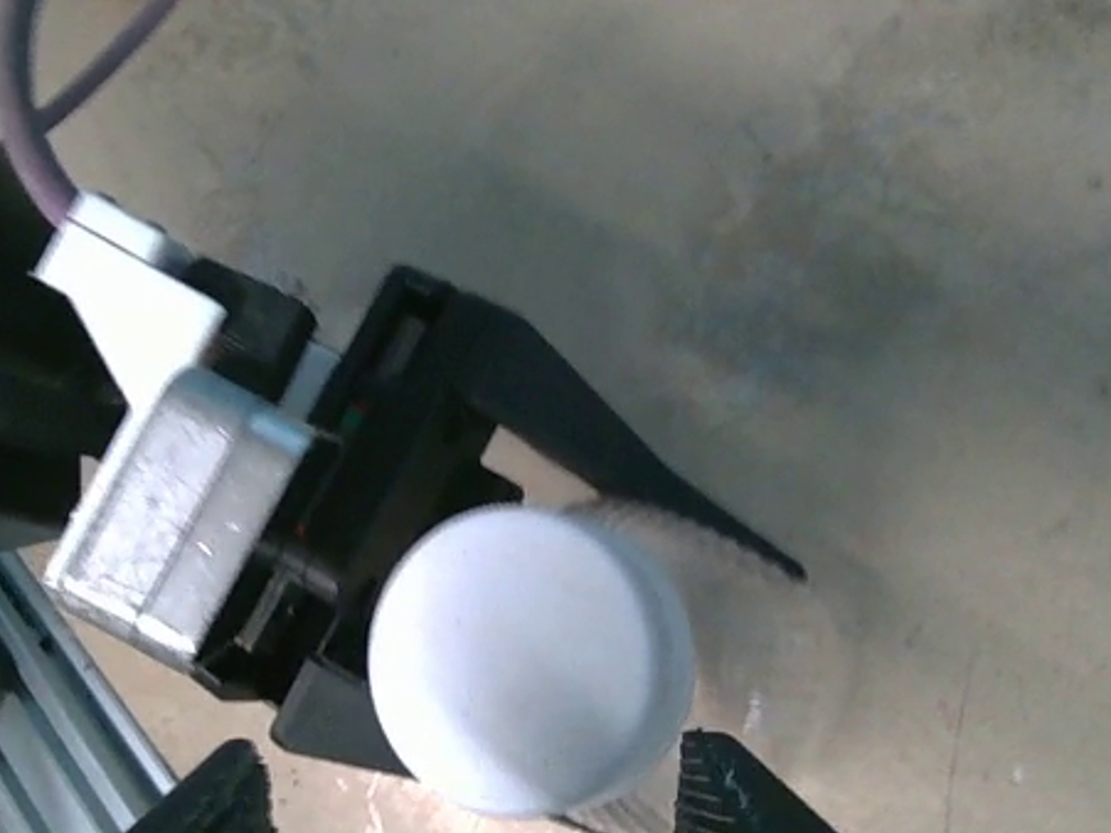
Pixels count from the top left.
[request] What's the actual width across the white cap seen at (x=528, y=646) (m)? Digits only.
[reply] 0.041
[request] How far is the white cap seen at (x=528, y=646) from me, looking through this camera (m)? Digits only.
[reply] 0.119
